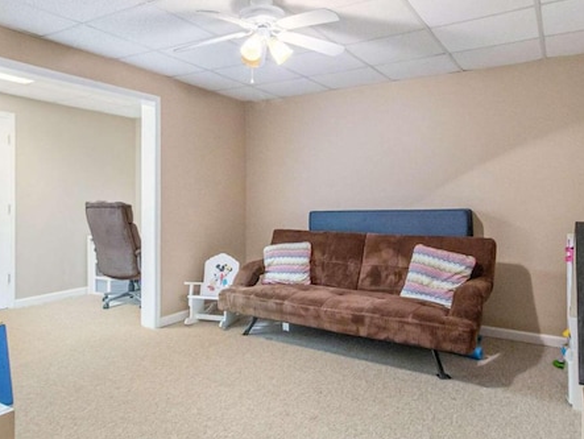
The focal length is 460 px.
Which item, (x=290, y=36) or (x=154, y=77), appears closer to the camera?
(x=290, y=36)

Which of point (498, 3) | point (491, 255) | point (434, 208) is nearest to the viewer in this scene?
point (498, 3)

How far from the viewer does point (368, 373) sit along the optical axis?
10.6 feet

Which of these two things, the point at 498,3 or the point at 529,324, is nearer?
the point at 498,3

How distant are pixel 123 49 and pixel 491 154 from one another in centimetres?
325

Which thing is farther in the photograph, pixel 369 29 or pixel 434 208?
pixel 434 208

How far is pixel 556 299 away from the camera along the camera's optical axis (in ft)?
12.9

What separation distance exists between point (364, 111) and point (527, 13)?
6.39ft

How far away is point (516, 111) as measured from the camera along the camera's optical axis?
404 centimetres

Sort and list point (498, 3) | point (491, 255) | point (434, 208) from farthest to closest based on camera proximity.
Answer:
point (434, 208)
point (491, 255)
point (498, 3)

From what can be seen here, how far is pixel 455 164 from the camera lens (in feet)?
14.1

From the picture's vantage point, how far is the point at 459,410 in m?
2.70

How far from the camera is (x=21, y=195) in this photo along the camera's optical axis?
5.09 metres

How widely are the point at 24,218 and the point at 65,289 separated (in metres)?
1.02

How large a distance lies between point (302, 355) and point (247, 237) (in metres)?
2.18

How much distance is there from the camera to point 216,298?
445 centimetres

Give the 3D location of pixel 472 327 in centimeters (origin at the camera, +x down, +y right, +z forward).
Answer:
(68, 114, 302)

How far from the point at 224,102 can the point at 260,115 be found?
1.58ft

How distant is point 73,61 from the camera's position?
3.46m

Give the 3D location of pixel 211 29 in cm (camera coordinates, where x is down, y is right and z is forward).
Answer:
(-131, -56, 308)

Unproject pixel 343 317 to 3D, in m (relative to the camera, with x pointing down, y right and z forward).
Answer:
(0.71, 0.37, 3.41)

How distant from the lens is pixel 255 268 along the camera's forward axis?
4.34 meters

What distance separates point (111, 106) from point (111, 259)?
1.98 metres
